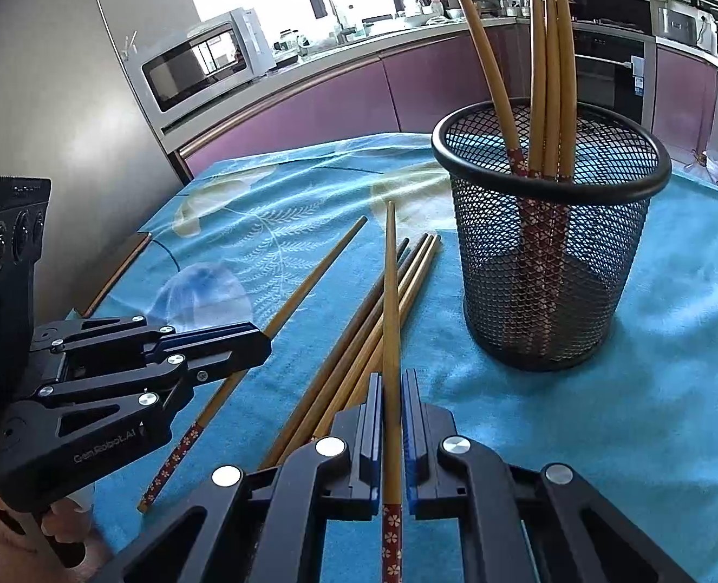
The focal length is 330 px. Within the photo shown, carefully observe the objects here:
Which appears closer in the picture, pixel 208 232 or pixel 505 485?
pixel 505 485

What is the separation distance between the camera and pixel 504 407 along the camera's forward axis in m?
0.13

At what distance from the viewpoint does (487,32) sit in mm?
1297

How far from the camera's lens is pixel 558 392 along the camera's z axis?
0.406 ft

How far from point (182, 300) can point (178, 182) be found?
17.61 inches

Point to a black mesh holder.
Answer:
(549, 262)

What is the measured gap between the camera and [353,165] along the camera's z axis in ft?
1.07

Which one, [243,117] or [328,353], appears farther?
[243,117]

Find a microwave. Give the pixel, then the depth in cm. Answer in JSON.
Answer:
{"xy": [202, 67], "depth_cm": 70.4}

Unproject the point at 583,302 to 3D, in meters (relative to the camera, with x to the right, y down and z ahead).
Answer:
(0.083, 0.004, 0.103)

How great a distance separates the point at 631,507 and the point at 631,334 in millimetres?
88

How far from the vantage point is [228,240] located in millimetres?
303

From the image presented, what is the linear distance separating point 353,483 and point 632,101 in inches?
93.61

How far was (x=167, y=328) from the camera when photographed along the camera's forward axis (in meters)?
0.15

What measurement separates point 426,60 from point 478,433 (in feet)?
4.55

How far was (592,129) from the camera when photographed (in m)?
0.11

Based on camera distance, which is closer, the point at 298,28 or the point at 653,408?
the point at 653,408

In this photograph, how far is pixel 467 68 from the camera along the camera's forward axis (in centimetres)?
129.0

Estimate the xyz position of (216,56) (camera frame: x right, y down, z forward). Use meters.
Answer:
(-0.420, -0.665, 0.707)
